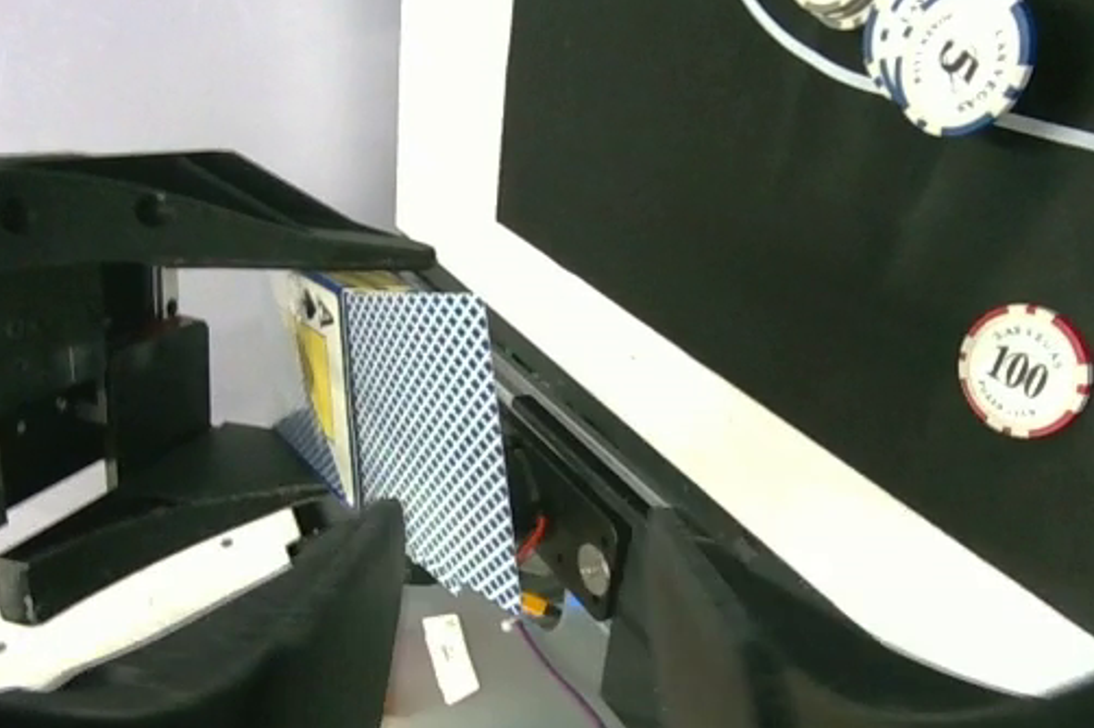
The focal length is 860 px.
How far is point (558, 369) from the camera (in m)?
0.499
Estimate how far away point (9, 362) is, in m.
0.212
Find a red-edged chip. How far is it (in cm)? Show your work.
Pixel: (1025, 369)
Edge pixels: (959, 370), (1092, 370)
Apparent size = 1092 − 959 = 133 px
Real size ≈ 3.9 cm
Distance = focal length × real size / apparent size = 860 × 3.9 / 133 = 25.2 cm
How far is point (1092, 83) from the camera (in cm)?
22.6
